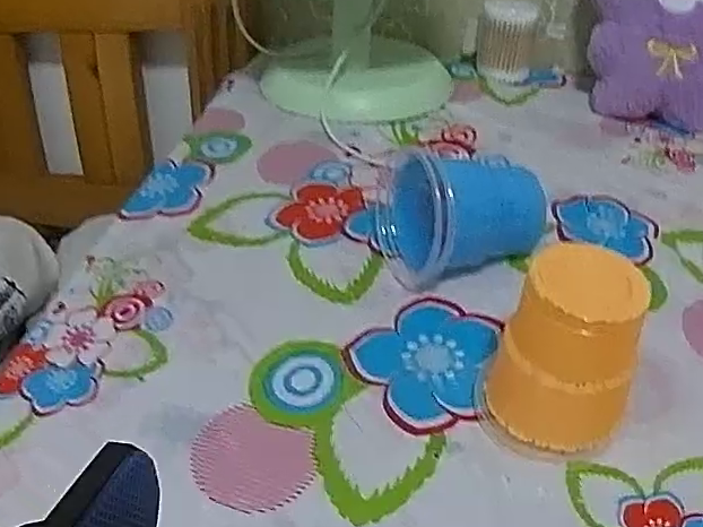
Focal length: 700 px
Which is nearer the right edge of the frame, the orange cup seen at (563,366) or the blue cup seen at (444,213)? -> The orange cup
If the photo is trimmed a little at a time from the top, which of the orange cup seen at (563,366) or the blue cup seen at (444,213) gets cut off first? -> The blue cup
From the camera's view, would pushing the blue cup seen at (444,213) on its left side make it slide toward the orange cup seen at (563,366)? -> Yes
